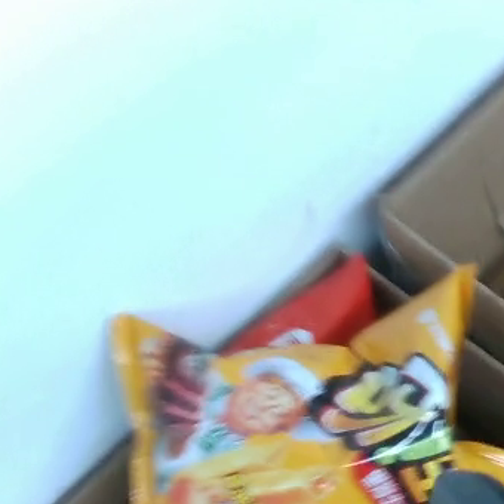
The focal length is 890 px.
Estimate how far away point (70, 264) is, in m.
0.51
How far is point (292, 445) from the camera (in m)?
0.53
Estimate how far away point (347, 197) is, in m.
0.61
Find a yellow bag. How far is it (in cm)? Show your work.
Pixel: (267, 475)
Endpoints: (131, 462), (454, 415)
Size in the image = √((454 − 131)² + (462 − 415)²) = 326 px
True size ≈ 19.5 cm
Distance = focal length × true size / size in the image = 890 × 19.5 / 326 = 53.2 cm
